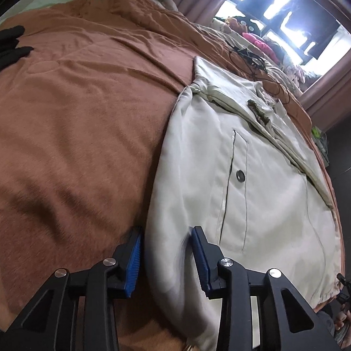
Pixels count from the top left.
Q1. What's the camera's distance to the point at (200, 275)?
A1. Its depth is about 8 cm.

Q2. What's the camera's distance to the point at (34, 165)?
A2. Its depth is about 10 cm.

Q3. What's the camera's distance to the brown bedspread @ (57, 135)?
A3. Its depth is about 12 cm.

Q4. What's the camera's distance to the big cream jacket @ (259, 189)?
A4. Its depth is about 20 cm.

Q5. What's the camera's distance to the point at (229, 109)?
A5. Its depth is about 28 cm.

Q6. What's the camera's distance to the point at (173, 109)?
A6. Its depth is about 20 cm.

